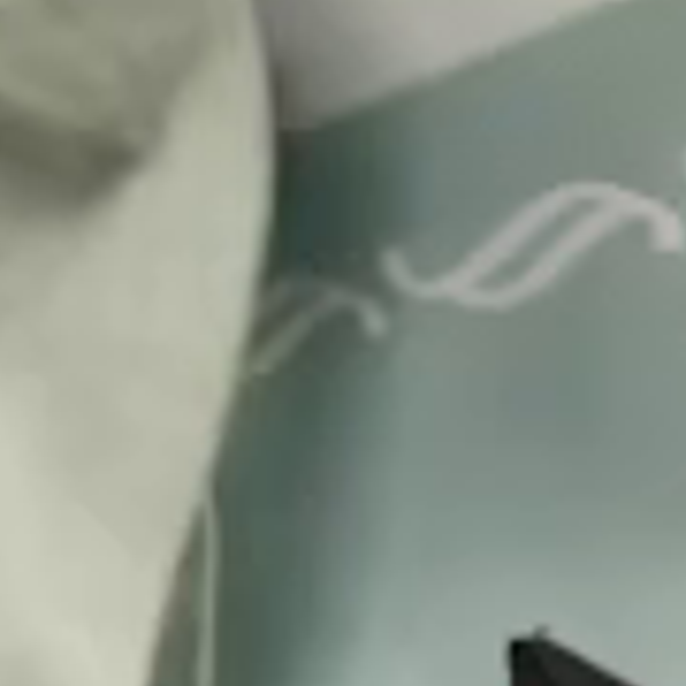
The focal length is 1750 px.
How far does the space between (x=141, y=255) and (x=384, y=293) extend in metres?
0.03

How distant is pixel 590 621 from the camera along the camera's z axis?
0.687 feet

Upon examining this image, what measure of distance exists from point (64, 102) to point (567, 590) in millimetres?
86

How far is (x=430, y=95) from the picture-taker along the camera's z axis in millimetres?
195

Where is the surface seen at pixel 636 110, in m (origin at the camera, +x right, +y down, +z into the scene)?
(0.030, -0.024, 0.184)

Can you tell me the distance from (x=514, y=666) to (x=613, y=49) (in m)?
0.07

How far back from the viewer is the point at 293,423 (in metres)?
0.22

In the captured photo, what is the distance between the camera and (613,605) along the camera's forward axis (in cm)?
20.7

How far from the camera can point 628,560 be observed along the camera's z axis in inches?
8.03

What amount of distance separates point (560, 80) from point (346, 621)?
0.263ft

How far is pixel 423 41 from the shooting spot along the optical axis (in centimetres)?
19.3

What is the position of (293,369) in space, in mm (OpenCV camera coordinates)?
(-6, 3, 218)

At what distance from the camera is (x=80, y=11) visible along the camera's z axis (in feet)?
0.69

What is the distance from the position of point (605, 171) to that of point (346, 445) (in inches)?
2.02

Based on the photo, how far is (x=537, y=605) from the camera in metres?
0.21

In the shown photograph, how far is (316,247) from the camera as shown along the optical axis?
0.689 feet

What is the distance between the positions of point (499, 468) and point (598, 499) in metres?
0.01

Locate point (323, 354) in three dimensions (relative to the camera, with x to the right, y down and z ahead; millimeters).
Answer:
(-2, 1, 215)
